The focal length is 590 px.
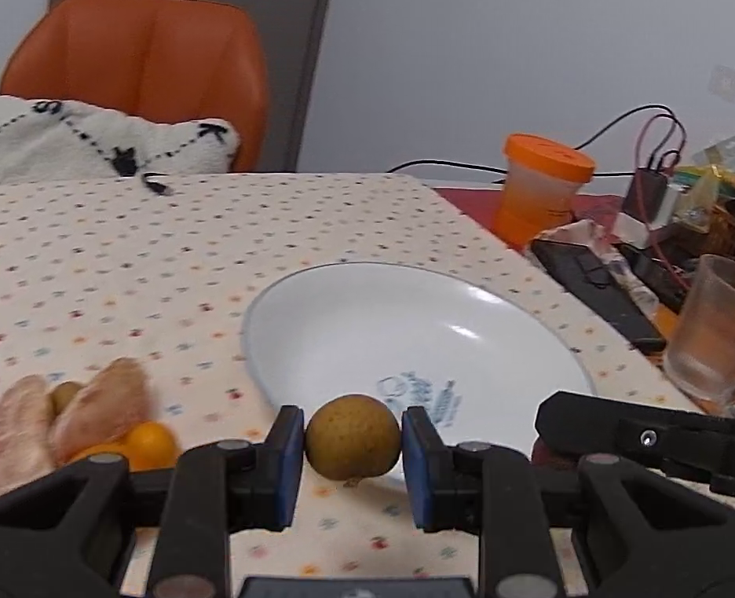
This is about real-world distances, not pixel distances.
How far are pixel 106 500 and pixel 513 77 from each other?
1.229 m

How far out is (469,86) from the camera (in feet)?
4.120

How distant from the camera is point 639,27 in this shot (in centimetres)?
87.7

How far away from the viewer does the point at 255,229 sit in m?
0.494

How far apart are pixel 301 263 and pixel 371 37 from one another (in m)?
1.299

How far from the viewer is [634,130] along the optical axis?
92.6cm

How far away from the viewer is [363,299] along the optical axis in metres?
0.386

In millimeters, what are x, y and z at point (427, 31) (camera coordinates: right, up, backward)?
(152, 665, -1349)

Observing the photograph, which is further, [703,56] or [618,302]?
[703,56]

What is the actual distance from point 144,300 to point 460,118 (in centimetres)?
108.3

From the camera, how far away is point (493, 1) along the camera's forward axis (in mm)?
1152

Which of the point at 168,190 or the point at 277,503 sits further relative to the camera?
the point at 168,190

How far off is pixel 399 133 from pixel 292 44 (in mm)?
552

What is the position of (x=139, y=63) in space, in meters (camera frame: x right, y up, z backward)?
(-0.390, 0.402, -0.890)

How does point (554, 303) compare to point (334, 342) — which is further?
point (554, 303)

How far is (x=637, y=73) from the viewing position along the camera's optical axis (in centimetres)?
90.4

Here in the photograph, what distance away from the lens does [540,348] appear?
368 mm

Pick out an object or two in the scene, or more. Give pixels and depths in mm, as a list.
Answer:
- orange-lidded jar [543,189]: 570 mm
- white plate [363,323]: 378 mm
- orange chair [143,71]: 897 mm
- round yellow-brown fruit [352,446]: 139 mm
- small green-brown fruit [66,395]: 249 mm
- white cushion [88,146]: 784 mm
